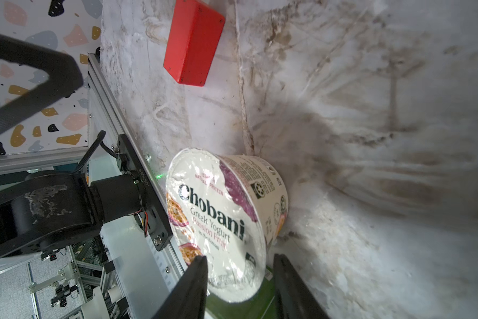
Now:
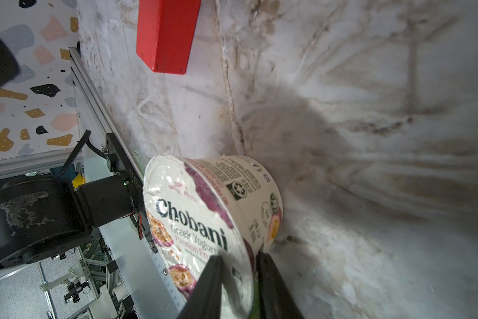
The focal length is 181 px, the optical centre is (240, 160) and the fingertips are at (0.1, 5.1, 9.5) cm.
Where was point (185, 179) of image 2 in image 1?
[215, 173]
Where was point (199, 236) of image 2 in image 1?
[215, 222]
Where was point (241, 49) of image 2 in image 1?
[256, 69]
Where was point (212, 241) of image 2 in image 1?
[228, 228]
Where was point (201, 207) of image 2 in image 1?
[226, 199]
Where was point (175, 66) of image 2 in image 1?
[196, 79]
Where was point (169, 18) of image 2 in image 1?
[196, 40]
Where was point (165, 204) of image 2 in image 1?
[187, 189]
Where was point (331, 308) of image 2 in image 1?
[326, 297]
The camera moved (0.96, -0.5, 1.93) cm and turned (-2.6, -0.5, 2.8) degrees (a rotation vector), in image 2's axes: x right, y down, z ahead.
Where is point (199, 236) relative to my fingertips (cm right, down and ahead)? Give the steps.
In image 1: (215, 222)
Lens distortion: small
Without the rotation = (215, 222) rotated by (2.6, 0.5, -2.8) degrees = (220, 214)
Parallax in y = 214 - 236 = -22 px
Pixels from centre = 214 - 160 = 54 px
Depth = (focal length * move down - pixels from centre * move ahead) / parallax = (181 * (-0.5) - 54 * 1.93) / (-22) = (-90.5 - 104.22) / (-22) = -194.72 / (-22) = 8.9 cm
Right of the camera ~ -2.0 cm
Down from the camera ~ 3.4 cm
Offset = (right, down, depth) - fingertips = (-2.0, 3.4, 8.9) - (0.1, 5.1, 9.5) = (-2.1, -1.7, -0.6) cm
Would closing now pinch that exact spot? maybe
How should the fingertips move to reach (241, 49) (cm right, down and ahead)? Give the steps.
In image 1: (256, 69)
Lens distortion: small
Without the rotation = (256, 69) rotated by (2.6, 0.5, -2.8) degrees = (253, 58)
Parallax in x = 253 - 241 = 12 px
Pixels from centre = 253 - 240 = 13 px
Depth = (focal length * move right - pixels from centre * move ahead) / parallax = (181 * 0.96 - 13 * 1.93) / 12 = (173.76 - 25.09) / 12 = 148.67 / 12 = 12.4 cm
Right of the camera ~ 0.1 cm
Down from the camera ~ -7.1 cm
Offset = (right, down, depth) - fingertips = (0.1, -7.1, 12.4) - (0.1, 5.1, 9.5) = (0.0, -12.2, 2.9) cm
Would closing now pinch that exact spot? no
